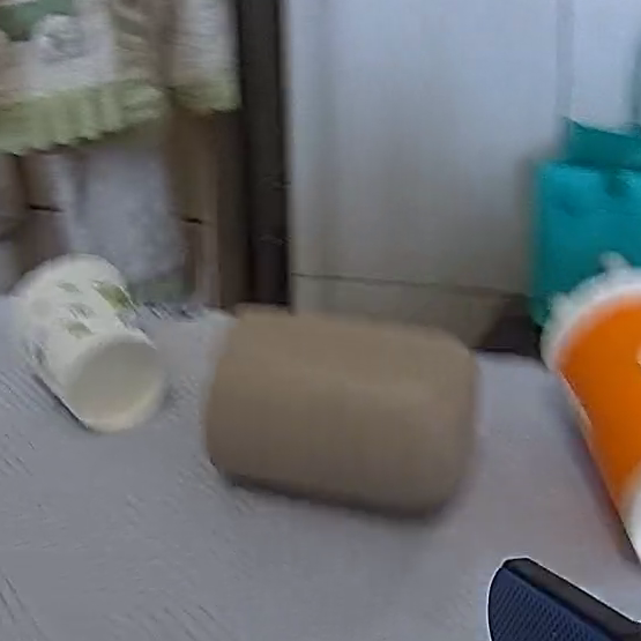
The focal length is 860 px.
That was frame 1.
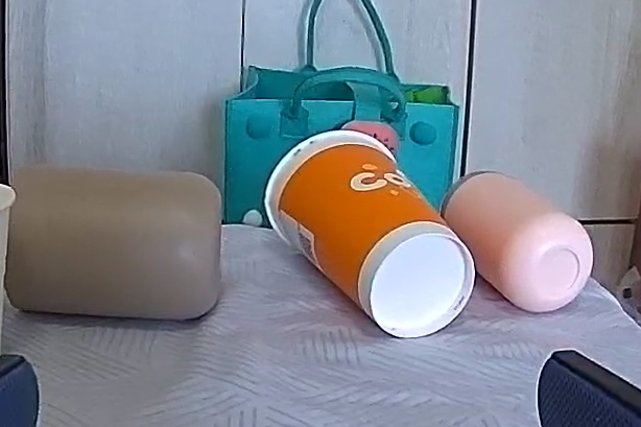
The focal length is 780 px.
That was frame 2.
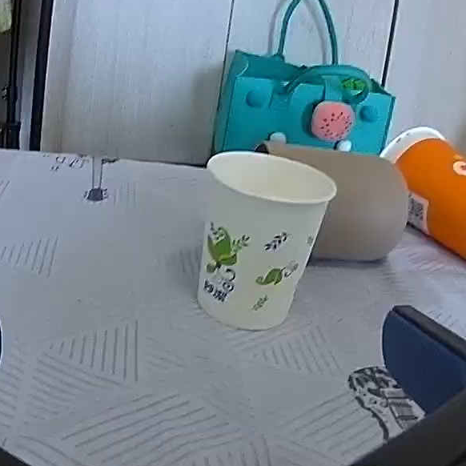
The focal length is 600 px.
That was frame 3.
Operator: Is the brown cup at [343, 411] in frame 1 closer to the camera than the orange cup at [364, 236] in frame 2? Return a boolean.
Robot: True
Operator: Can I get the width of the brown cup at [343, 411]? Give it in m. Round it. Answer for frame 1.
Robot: 0.08 m
